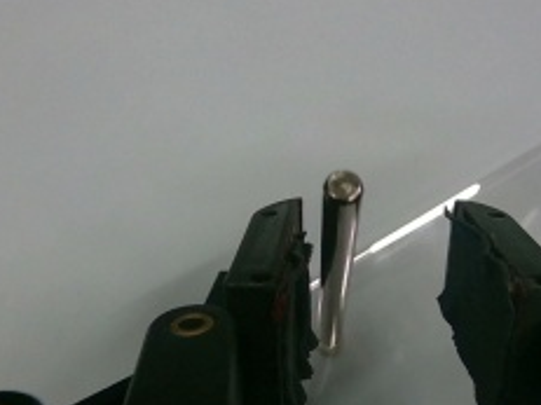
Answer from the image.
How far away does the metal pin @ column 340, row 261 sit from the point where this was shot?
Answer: roughly 3.7 in
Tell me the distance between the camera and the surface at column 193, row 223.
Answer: roughly 6.0 in
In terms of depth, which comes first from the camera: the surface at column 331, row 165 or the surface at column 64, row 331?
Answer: the surface at column 64, row 331
